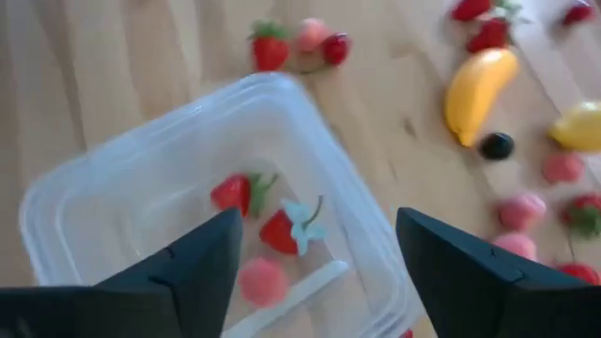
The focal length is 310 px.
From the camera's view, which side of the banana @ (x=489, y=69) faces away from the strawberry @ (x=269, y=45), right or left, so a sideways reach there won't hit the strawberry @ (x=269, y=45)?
right
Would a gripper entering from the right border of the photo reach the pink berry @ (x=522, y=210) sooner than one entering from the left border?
yes
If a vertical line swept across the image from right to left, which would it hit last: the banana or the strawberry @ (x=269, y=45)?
the strawberry
